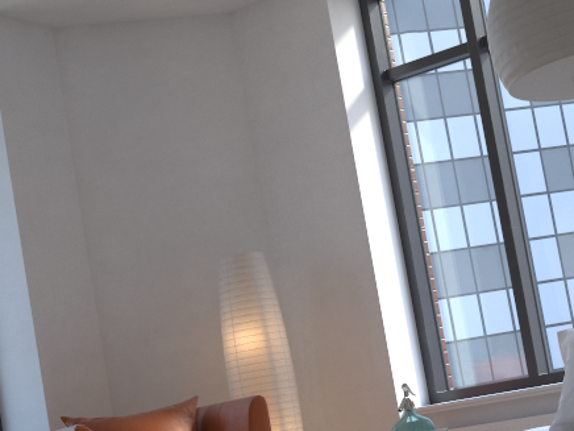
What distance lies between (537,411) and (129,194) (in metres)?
2.52

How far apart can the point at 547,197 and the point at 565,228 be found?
201 mm

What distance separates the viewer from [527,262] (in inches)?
244

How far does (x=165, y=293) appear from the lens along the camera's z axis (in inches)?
256

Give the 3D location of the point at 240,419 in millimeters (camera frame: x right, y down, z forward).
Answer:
(-213, 929, 5310)

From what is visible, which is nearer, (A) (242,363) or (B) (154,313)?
(A) (242,363)

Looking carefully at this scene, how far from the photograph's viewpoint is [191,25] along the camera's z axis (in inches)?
268

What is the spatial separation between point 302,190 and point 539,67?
3.50 meters

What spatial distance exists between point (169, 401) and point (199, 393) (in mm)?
168

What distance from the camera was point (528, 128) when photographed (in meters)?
6.24

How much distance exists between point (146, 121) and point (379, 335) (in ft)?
5.83

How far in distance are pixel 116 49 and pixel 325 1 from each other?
1.21 m

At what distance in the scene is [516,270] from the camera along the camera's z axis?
6.10 metres

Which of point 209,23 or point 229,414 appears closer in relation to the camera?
point 229,414

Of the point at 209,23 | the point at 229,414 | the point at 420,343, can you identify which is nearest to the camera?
the point at 229,414

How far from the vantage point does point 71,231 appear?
6433 millimetres

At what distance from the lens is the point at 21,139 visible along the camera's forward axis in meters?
6.31

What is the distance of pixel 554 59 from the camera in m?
3.04

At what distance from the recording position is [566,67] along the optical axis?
312 centimetres

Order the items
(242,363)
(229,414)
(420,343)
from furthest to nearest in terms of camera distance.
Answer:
(420,343) → (242,363) → (229,414)

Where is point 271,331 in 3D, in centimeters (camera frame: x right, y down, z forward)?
(-8, 60, 603)

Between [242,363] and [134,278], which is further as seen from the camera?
[134,278]

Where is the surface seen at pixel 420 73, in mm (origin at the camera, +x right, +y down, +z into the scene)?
(757, -801, 6643)
